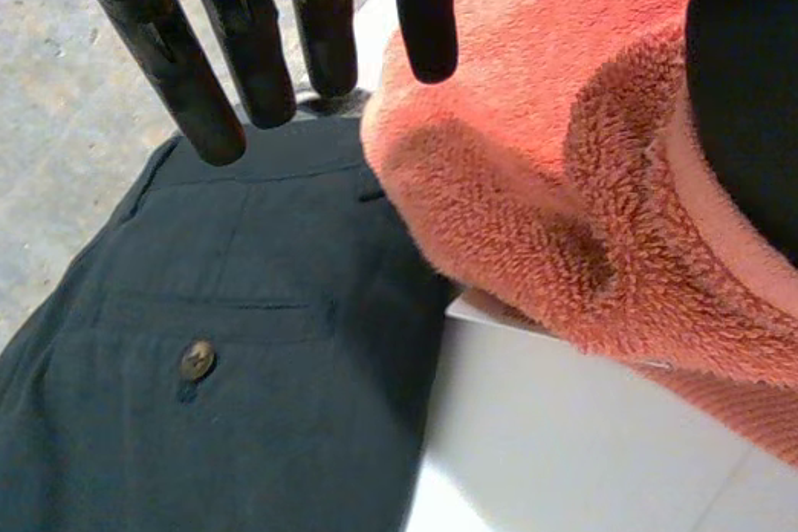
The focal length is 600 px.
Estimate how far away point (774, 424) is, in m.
0.116
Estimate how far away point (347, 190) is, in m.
0.236
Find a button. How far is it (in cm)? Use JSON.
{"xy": [197, 361], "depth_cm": 22.7}
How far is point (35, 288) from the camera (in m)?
0.531
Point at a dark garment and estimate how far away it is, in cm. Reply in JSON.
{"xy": [188, 448], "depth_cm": 20.7}
